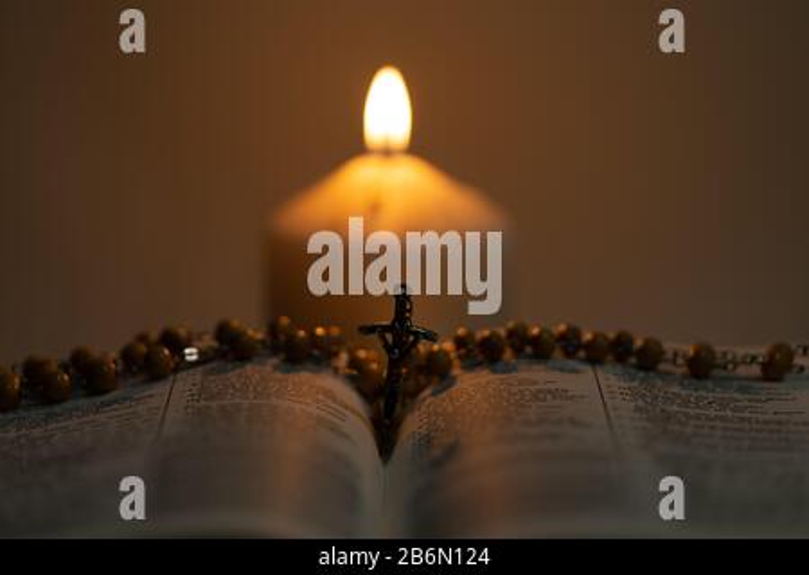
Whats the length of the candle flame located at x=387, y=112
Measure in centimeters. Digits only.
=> 2.6
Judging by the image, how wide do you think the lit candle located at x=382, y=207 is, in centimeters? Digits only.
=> 7.2
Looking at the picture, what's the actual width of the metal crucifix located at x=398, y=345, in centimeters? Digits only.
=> 2.2
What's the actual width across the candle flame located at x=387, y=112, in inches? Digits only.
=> 0.5
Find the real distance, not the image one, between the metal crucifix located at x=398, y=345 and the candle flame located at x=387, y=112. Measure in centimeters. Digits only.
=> 7.9
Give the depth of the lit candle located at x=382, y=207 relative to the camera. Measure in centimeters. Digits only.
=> 49.1
